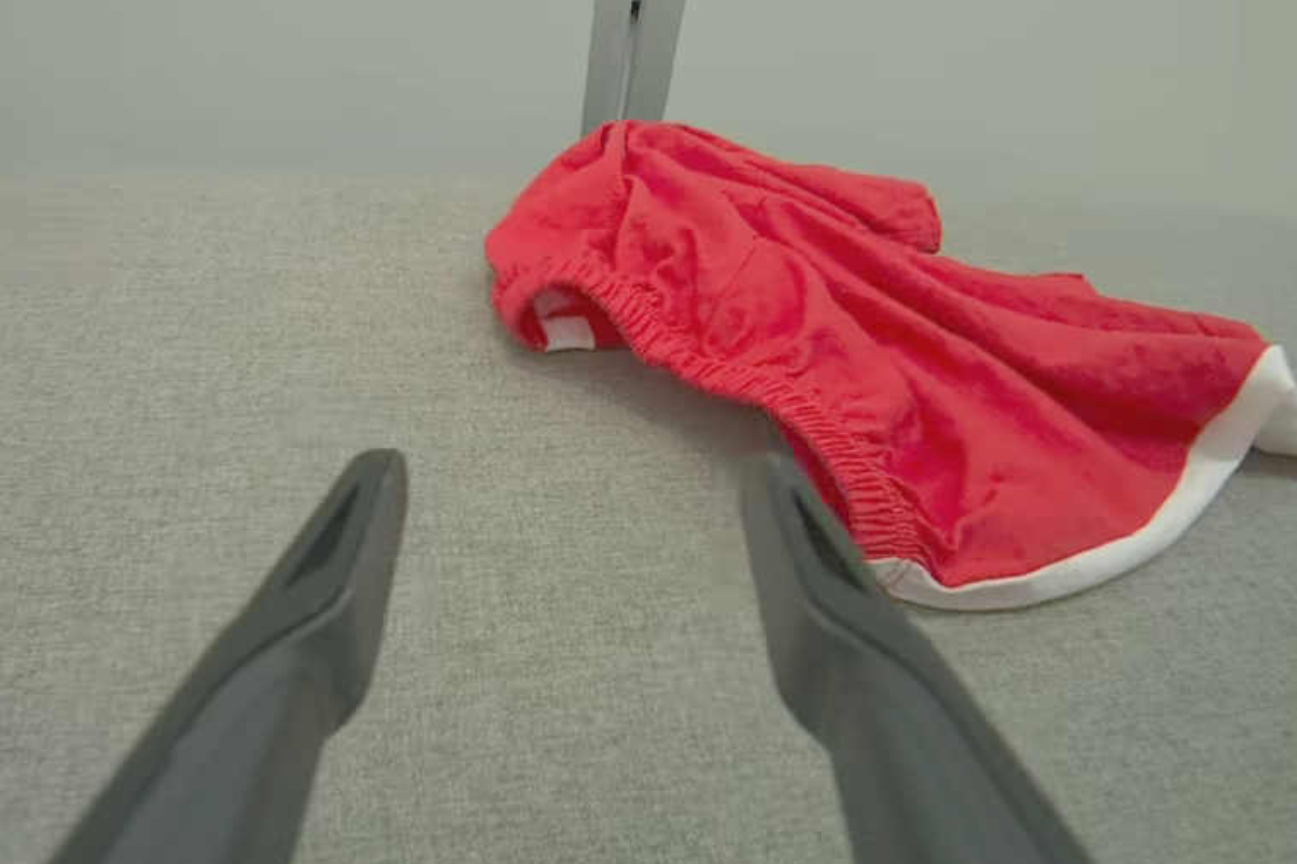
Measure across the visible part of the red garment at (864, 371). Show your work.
True span ~ 25.7 cm
Endpoints: (505, 217), (1196, 514)
Span in pixels = sqrt((1196 - 505)**2 + (514 - 217)**2) = 752 px
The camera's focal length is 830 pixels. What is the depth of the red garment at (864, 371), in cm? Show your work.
Depth = focal length * true span / span in pixels = 830 * 25.7 / 752 = 28.4 cm
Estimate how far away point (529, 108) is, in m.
0.743
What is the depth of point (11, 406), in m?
0.255
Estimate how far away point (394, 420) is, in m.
0.262
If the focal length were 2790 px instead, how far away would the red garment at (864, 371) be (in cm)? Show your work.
Depth = focal length * true span / span in pixels = 2790 * 25.7 / 752 = 95.3 cm
